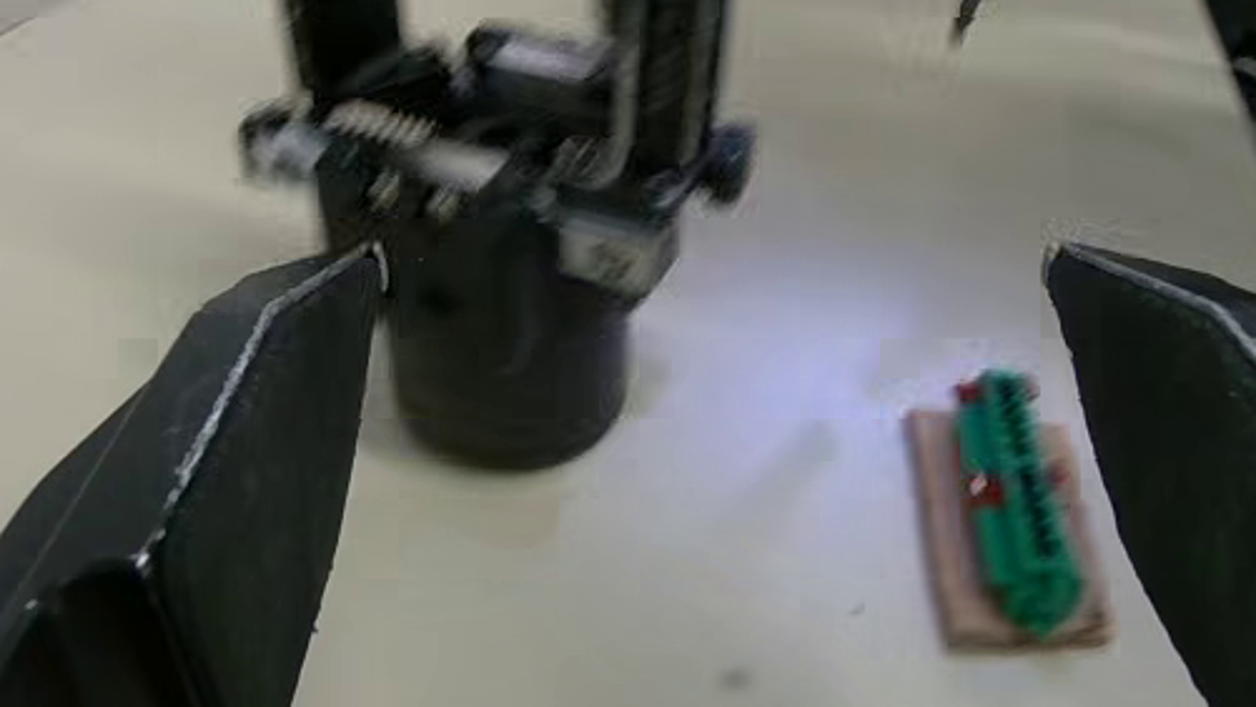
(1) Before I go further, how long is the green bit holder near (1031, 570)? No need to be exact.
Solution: I make the green bit holder near (1031, 570) about 5 cm.
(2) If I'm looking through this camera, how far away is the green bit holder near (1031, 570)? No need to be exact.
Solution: Somewhere near 16 cm.
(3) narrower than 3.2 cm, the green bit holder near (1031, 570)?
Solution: yes
